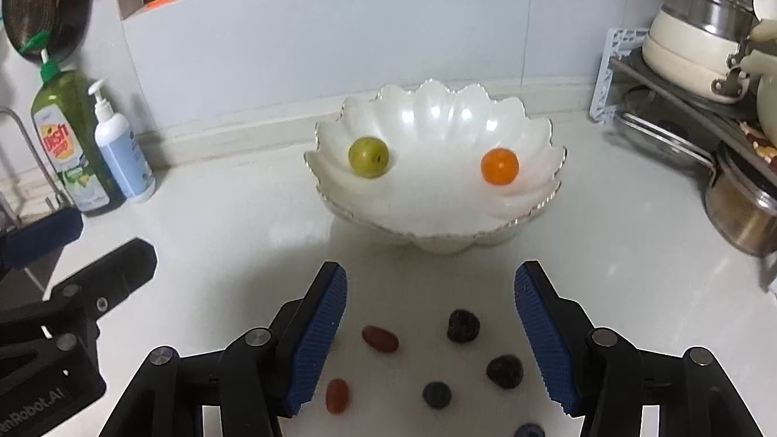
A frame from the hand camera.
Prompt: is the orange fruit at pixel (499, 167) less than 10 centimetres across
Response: Yes.

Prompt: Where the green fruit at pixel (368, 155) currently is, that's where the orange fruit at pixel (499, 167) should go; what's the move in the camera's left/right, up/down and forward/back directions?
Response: 15.0 centimetres left, then 1.3 centimetres up, then 0.3 centimetres forward.

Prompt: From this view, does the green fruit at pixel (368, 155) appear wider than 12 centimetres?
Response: No.

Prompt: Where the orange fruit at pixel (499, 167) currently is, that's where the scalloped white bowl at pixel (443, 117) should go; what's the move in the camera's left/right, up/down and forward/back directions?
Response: 6.1 centimetres right, then 7.1 centimetres down, then 9.0 centimetres back.

